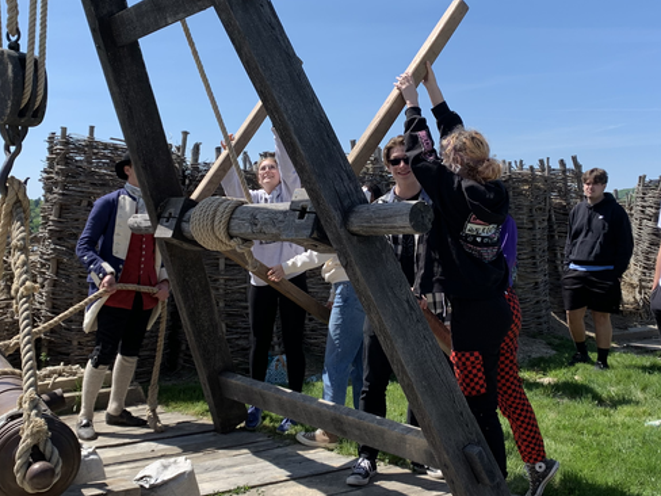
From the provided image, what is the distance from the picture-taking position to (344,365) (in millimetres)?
4345

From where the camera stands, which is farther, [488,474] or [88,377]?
[88,377]

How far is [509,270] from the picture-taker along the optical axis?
3640 millimetres

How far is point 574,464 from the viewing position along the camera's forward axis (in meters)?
3.85

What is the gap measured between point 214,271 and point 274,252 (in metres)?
2.66

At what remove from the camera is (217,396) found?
4.46 meters

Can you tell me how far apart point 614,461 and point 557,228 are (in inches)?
282

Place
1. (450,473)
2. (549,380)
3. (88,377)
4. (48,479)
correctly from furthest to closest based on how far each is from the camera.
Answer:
(549,380), (88,377), (450,473), (48,479)

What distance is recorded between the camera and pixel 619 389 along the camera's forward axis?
19.8 ft

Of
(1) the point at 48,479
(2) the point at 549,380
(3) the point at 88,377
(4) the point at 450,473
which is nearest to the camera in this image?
(1) the point at 48,479

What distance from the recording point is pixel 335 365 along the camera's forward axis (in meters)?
4.35

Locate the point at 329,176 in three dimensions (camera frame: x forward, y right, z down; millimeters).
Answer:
(2826, -1, -271)

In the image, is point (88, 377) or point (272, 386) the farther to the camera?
point (88, 377)

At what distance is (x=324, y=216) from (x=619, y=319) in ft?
31.3

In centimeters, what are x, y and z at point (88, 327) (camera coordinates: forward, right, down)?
(479, -150, 49)

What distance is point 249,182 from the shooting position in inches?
302

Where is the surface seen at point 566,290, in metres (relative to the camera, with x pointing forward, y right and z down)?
(7.27, 2.35, 0.43)

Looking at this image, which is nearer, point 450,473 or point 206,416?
point 450,473

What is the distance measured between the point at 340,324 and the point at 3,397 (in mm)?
2021

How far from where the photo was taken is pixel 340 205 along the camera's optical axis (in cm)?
281

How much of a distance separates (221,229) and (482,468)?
1.50 metres

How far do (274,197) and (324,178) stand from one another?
208cm

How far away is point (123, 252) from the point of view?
4935mm
